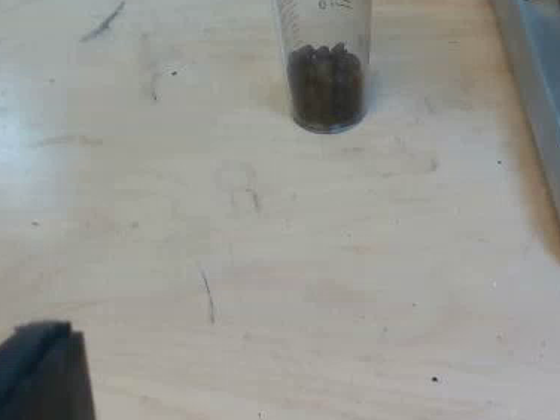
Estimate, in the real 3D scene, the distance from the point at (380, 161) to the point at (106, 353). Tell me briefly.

Close to 0.157 m.

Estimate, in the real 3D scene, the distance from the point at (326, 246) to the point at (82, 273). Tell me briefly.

Close to 0.109 m.

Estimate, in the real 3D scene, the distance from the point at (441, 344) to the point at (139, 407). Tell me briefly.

Close to 0.124 m.

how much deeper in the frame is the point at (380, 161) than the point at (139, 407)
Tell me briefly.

by 0.075 m

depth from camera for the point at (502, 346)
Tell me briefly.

I'd estimate 0.367 m.

